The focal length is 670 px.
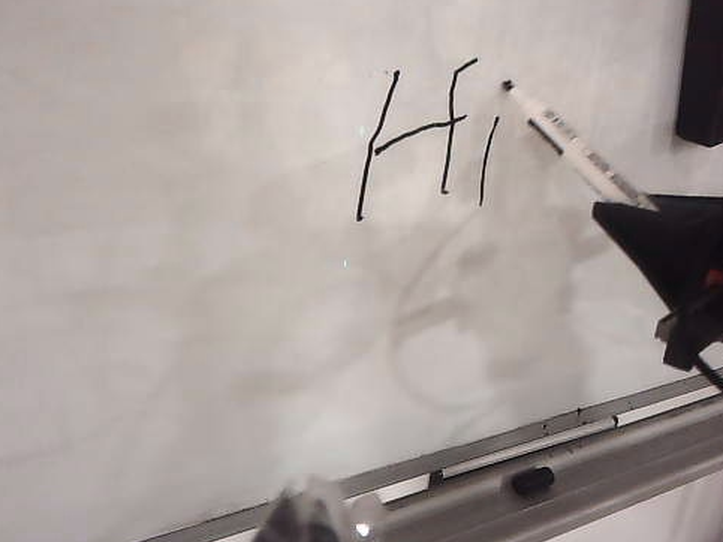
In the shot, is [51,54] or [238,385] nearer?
[51,54]

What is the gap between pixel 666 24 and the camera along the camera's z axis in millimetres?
432

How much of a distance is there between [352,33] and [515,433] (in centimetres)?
36.1

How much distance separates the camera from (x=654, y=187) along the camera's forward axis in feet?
1.642

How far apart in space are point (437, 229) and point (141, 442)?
0.715 ft

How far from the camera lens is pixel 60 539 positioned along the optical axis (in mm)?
404

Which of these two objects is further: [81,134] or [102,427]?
[102,427]

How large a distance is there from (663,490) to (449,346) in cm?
24.6

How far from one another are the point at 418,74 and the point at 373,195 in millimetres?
73

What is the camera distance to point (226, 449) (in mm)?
430

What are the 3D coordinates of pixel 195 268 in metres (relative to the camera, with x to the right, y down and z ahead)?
(-0.089, -0.001, 0.362)

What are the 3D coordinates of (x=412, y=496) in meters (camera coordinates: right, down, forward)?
(0.039, 0.173, 0.526)

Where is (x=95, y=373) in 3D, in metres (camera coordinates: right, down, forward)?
(-0.142, 0.055, 0.364)

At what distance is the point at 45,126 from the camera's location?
11.73 inches

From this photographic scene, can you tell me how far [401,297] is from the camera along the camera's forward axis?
0.438m

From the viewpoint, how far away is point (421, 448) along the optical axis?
516 millimetres

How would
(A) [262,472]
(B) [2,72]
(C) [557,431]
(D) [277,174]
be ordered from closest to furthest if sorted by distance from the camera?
(B) [2,72] < (D) [277,174] < (A) [262,472] < (C) [557,431]

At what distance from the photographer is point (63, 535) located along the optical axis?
403 mm

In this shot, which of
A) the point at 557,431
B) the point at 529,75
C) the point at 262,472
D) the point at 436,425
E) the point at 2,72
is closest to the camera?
the point at 2,72

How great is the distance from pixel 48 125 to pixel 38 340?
0.111 m

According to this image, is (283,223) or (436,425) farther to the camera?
(436,425)

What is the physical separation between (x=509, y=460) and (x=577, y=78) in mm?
315

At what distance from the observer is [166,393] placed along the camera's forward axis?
15.36 inches
